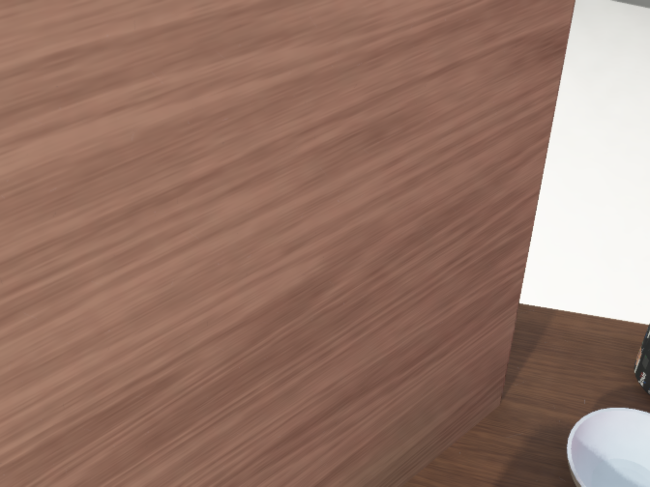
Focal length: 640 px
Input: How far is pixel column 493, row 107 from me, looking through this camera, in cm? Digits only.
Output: 37.9
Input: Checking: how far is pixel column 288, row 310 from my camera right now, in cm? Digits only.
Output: 34.3
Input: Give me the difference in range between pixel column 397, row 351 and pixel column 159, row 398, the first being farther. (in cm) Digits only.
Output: 13.1
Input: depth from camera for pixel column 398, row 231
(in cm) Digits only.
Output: 37.5
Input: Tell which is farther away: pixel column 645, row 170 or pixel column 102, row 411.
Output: pixel column 645, row 170
